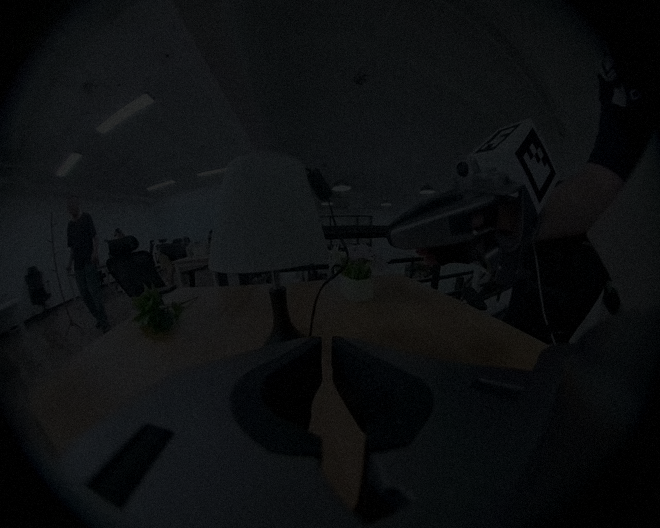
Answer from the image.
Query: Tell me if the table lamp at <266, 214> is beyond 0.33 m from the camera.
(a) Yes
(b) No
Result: (b) No
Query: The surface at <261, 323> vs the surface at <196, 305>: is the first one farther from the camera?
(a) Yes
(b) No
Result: (b) No
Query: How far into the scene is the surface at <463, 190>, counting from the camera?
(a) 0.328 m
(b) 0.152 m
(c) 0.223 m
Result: (b) 0.152 m
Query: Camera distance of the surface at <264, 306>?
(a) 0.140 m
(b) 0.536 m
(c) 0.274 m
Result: (b) 0.536 m
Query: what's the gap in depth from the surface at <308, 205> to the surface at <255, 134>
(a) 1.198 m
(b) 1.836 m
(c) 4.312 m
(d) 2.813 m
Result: (a) 1.198 m
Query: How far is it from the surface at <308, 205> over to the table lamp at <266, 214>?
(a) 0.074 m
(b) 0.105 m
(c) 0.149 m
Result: (a) 0.074 m
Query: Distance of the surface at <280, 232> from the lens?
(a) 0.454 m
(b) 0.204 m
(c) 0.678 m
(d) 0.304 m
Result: (b) 0.204 m
